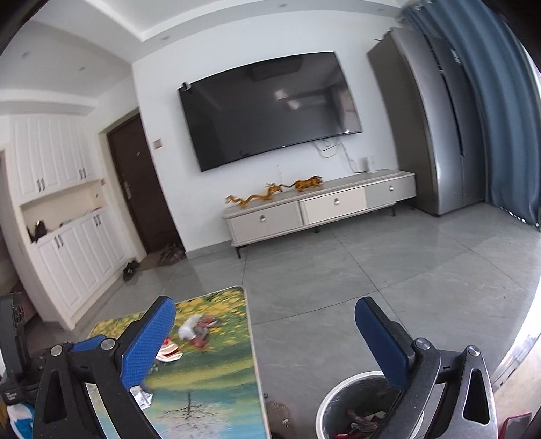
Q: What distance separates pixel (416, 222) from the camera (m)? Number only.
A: 1.57
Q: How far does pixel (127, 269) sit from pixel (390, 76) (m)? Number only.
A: 3.61
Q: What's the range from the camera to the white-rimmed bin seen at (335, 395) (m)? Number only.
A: 0.36
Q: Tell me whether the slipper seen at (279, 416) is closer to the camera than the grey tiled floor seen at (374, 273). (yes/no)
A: yes
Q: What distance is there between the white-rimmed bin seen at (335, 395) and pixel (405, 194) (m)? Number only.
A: 1.92
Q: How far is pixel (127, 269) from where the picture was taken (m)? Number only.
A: 2.21
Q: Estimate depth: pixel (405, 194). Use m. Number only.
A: 1.76
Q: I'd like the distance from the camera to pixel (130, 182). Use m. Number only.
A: 2.55
